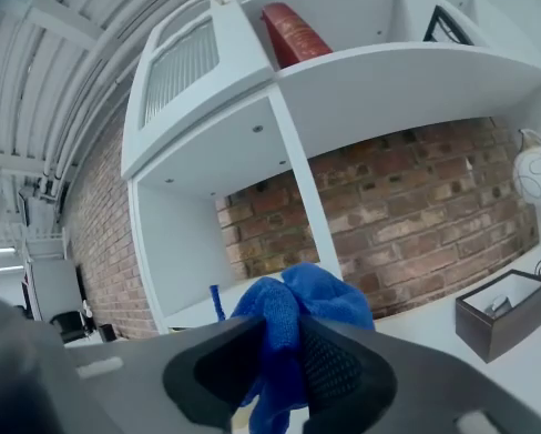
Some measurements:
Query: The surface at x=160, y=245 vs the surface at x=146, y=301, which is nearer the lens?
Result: The surface at x=160, y=245.
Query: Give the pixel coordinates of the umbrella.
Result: I can't tell, because I don't see any umbrella.
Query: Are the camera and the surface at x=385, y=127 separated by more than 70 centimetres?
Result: No.
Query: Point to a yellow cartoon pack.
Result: The camera can't see the yellow cartoon pack from here.
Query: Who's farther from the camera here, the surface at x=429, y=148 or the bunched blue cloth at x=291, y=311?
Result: The surface at x=429, y=148.
